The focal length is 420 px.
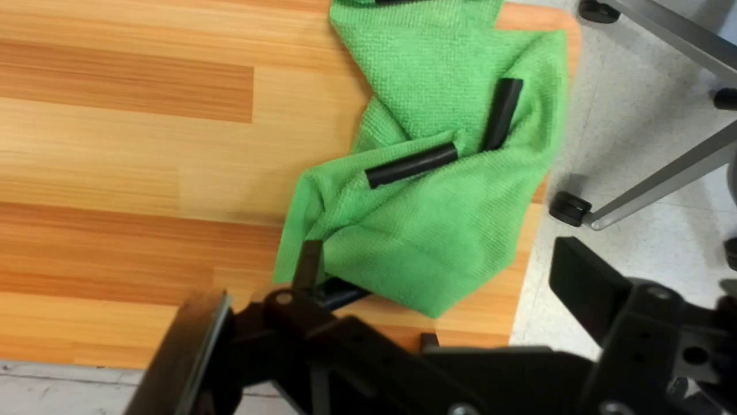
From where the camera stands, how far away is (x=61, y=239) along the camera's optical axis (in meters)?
0.241

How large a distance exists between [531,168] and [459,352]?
153 mm

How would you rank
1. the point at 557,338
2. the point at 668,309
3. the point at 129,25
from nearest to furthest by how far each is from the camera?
the point at 668,309 < the point at 129,25 < the point at 557,338

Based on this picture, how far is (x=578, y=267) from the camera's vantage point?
0.142 metres

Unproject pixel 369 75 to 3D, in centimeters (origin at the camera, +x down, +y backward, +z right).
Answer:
(-6.7, -21.2, 0.0)

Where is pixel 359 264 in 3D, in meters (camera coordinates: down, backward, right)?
(0.029, -0.225, -0.005)

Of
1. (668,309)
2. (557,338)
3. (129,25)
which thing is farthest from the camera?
(557,338)

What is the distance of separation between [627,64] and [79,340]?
0.885 m

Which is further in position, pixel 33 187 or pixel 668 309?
pixel 33 187

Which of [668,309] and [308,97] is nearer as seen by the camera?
[668,309]

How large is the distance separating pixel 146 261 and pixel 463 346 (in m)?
0.198

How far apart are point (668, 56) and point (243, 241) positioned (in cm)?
85.0

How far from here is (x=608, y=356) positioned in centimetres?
8.4

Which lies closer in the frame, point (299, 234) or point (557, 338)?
point (299, 234)

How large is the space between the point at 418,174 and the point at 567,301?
102 mm

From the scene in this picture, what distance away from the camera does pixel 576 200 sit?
84.7 centimetres

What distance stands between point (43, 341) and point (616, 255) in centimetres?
95.5

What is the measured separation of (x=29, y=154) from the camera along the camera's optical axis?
8.96 inches

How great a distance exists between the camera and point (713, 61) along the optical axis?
25.18 inches

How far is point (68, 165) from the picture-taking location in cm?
22.9

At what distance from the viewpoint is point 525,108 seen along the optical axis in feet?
0.726

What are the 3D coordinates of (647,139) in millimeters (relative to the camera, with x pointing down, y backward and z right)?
(-134, -809, 531)

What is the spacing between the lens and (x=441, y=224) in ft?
0.746
